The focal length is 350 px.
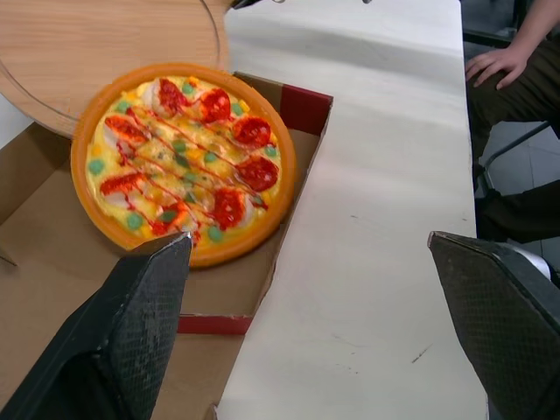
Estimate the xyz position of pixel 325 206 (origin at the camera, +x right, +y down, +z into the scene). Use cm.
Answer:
(3.7, -0.3, 29.3)

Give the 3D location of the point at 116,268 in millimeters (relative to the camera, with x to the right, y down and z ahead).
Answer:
(-35, 12, 73)

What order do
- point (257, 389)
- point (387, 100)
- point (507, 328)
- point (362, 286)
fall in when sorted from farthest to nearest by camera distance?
point (387, 100)
point (362, 286)
point (257, 389)
point (507, 328)

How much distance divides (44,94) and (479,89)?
96.3 centimetres

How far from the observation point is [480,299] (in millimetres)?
77

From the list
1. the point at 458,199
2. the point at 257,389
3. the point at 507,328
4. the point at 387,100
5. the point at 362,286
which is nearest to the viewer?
the point at 507,328

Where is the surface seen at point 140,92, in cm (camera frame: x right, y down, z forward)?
(-10.9, -9.2, 26.6)

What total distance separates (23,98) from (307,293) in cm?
24.5

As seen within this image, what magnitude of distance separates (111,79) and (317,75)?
0.224 m

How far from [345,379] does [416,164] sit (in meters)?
0.212

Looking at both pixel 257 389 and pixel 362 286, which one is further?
pixel 362 286

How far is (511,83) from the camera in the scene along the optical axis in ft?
2.840

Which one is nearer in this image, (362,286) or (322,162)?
(362,286)

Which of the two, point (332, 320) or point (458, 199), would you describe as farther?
point (458, 199)

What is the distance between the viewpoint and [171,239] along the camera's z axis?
89mm

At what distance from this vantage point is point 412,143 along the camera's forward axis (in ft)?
1.150

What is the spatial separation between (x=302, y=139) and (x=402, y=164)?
0.098m

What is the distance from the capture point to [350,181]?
0.312 m

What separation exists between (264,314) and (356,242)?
0.305 ft

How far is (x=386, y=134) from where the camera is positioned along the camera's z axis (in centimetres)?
35.4

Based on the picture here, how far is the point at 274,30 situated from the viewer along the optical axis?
0.454 meters

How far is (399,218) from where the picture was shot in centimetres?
29.3

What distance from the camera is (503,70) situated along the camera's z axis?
0.855m
